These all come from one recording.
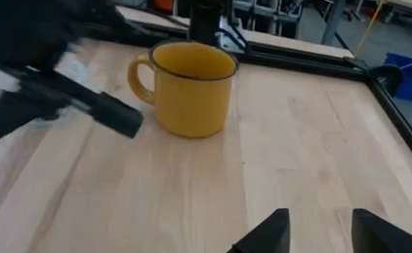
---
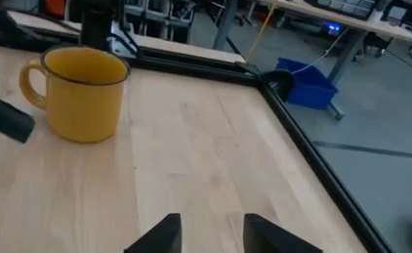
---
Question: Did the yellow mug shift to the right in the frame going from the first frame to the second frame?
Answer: No

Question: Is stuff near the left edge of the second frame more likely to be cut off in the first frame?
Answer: No

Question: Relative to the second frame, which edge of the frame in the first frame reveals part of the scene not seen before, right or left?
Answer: Left

